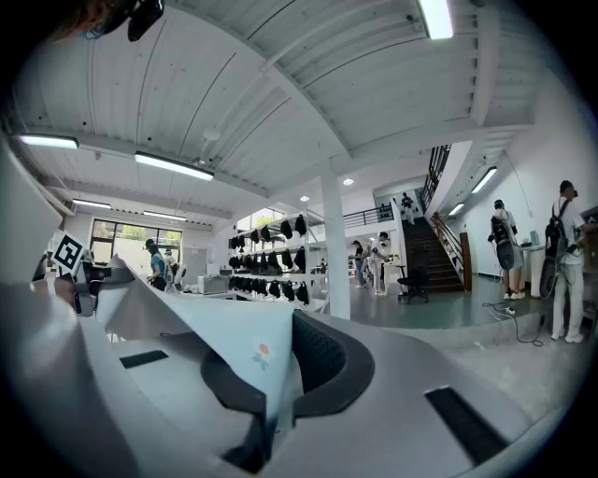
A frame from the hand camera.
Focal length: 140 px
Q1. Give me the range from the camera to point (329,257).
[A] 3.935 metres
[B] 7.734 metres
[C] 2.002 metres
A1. [C] 2.002 metres

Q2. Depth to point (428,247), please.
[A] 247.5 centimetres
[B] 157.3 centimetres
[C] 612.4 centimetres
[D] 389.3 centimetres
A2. [A] 247.5 centimetres

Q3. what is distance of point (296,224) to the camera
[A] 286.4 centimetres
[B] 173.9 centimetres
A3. [B] 173.9 centimetres

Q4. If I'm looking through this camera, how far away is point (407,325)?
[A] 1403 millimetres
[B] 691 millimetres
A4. [A] 1403 millimetres

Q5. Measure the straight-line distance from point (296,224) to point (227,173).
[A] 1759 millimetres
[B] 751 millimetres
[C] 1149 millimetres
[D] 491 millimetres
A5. [A] 1759 millimetres

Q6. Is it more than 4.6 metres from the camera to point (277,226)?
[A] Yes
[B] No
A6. [B] No

